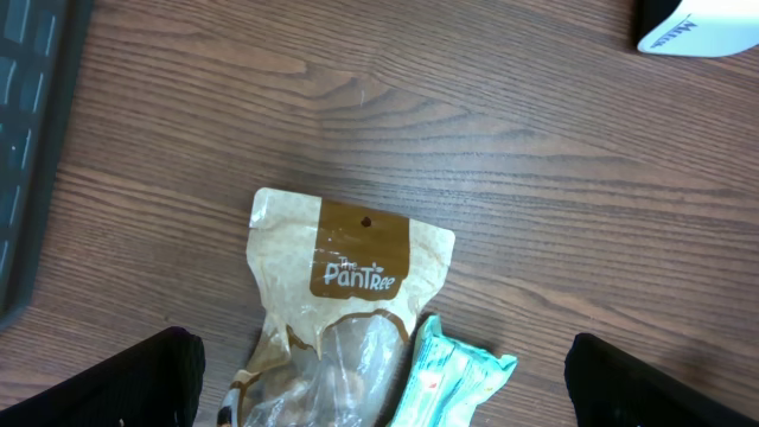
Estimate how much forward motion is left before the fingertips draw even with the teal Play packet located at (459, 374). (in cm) 12.8 cm
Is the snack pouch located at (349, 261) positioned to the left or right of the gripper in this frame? left
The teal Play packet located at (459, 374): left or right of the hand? right
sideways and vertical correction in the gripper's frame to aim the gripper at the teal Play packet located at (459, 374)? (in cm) 5.7 cm right, then 15.4 cm down
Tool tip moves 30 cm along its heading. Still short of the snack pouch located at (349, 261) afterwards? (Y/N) N
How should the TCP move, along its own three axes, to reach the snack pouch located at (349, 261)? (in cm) 2.0 cm left, then 6.6 cm down, then 14.2 cm forward
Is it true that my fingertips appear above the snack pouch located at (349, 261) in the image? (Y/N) N
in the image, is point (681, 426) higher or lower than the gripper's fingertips lower
